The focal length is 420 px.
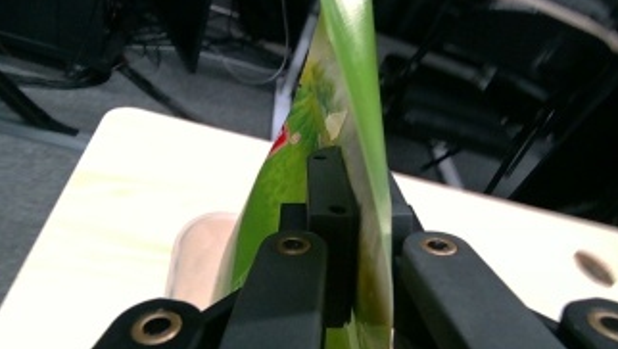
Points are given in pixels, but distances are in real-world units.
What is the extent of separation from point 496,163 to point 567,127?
2.025 ft

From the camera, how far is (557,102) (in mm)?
1287

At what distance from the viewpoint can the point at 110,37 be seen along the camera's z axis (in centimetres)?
135.4

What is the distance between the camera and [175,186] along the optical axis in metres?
0.343

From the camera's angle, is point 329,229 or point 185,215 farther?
point 185,215

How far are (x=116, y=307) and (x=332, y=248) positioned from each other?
222mm

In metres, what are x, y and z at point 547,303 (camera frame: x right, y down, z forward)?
(0.233, 0.126, 0.398)

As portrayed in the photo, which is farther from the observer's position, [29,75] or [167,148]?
[29,75]

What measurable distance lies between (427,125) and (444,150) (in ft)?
2.252

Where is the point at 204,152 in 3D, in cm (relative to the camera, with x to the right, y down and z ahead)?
(-9.7, -2.0, 38.7)

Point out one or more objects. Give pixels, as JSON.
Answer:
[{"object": "bag", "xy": [348, 77]}]

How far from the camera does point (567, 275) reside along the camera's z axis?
44.3 centimetres

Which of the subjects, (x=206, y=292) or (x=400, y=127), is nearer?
(x=206, y=292)

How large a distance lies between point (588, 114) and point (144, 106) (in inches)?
52.63

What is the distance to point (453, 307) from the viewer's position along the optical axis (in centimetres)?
6.0

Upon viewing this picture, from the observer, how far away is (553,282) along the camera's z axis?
1.396 feet

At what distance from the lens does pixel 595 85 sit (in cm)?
116.4

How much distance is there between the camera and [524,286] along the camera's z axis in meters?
0.406
